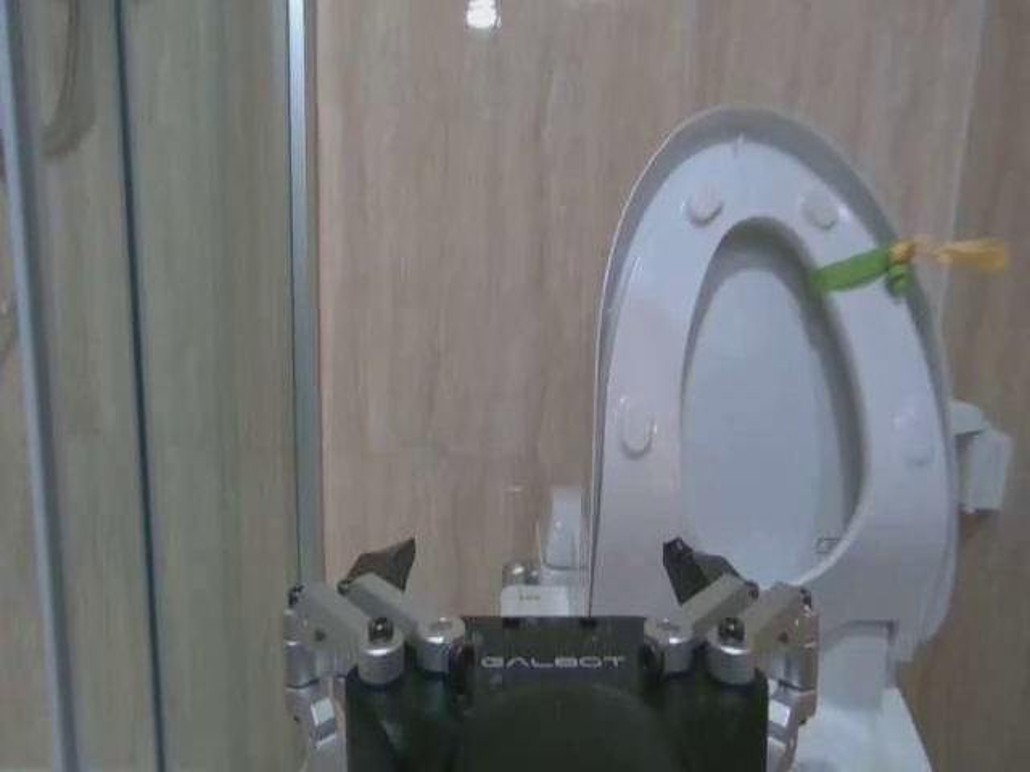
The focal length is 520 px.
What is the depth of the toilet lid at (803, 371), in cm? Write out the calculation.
Real size ≈ 37.0 cm
Opposite edges: (599, 366), (943, 376)
Apparent size = sqrt((943 - 599)^2 + (376 - 366)^2) = 344 px
Distance = focal length * real size / apparent size = 520 * 37.0 / 344 = 55.9 cm
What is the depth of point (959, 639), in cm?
85.5
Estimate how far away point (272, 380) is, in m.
0.804
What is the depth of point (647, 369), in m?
0.556
